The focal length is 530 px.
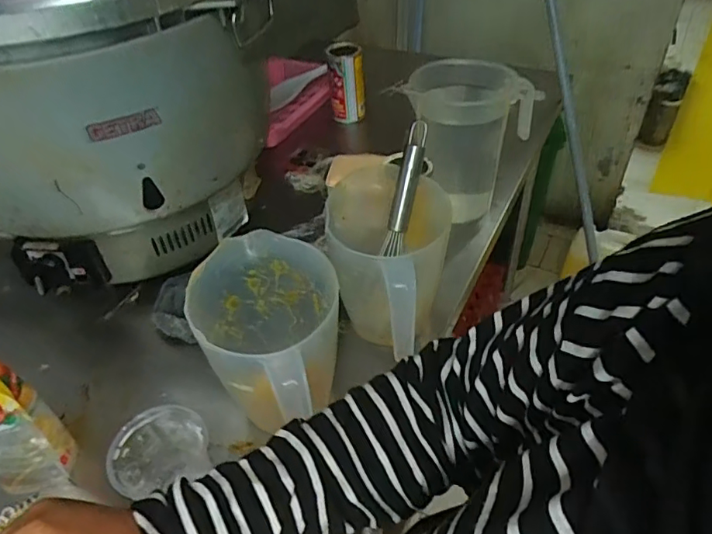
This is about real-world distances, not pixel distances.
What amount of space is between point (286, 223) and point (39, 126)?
0.47m

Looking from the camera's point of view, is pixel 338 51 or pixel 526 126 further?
pixel 338 51

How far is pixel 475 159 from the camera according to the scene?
3.392ft

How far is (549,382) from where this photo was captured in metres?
0.27

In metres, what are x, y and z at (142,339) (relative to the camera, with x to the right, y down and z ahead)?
(-0.302, 0.102, 0.751)

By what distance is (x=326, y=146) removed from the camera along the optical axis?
1.01m

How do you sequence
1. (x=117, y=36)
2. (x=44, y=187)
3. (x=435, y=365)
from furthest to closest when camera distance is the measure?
1. (x=44, y=187)
2. (x=117, y=36)
3. (x=435, y=365)

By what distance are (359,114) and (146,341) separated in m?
0.61

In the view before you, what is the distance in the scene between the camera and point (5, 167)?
53.9cm

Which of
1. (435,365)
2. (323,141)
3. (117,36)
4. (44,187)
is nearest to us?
(435,365)

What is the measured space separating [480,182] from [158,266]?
688 mm

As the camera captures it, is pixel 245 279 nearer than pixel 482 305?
Yes

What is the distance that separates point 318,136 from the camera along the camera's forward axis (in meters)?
1.02

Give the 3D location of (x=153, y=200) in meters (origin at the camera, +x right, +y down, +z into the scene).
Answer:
(-0.239, -0.078, 0.628)

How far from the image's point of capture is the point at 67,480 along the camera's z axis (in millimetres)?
558

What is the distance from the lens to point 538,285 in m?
2.02

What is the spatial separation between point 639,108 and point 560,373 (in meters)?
1.93

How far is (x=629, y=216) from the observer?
2.16 meters

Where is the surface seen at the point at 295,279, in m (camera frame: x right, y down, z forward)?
(-0.068, 0.014, 0.592)

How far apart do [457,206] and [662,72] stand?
153.1cm

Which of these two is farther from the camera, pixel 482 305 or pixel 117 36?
pixel 482 305

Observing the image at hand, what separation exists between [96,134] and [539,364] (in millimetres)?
485

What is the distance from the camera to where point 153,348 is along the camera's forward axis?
29.26 inches
